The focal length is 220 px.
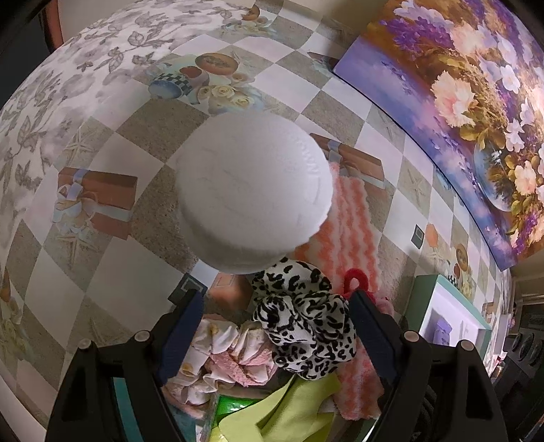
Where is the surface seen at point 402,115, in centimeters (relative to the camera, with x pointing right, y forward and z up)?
(18.2, 24.1, 15.3)

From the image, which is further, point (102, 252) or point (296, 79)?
point (296, 79)

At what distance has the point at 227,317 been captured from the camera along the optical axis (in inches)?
5.62

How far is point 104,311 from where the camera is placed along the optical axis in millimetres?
116

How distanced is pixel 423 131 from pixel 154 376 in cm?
37.0

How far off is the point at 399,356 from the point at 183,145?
0.197 metres

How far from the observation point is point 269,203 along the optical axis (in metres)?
0.061

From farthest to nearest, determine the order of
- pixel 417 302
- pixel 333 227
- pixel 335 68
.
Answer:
pixel 335 68 → pixel 417 302 → pixel 333 227

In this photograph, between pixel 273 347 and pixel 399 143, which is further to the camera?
pixel 399 143

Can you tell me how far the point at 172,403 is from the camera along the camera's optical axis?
0.098m

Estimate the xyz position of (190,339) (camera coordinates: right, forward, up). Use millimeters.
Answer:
(-38, 86, -55)

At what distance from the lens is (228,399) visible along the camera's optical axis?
103 mm

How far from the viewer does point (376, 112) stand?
24.8 centimetres

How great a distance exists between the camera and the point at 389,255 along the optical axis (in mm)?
195

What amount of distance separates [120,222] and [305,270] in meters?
0.138

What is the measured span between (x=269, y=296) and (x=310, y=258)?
0.040 metres

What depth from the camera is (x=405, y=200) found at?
0.720 feet

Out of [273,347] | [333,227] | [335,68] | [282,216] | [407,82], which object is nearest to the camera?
[282,216]

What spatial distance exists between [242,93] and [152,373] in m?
0.231

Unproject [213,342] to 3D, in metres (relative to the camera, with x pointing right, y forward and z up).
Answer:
(-0.036, 0.115, -0.074)

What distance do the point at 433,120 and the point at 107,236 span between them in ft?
1.294

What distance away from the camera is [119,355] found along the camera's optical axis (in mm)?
55

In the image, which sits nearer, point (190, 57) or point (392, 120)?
point (190, 57)
